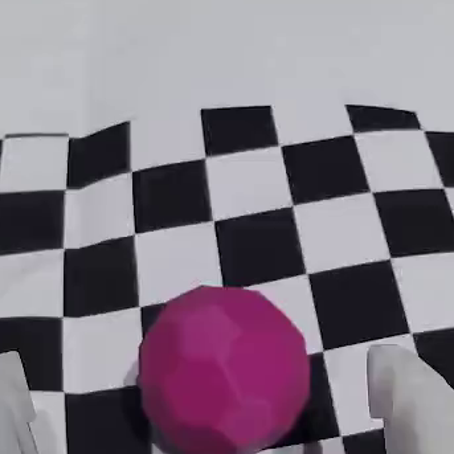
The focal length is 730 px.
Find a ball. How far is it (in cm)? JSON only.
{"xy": [223, 356], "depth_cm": 12.5}
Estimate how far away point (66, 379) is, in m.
0.156
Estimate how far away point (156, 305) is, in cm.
16.7
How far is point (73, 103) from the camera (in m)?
0.207
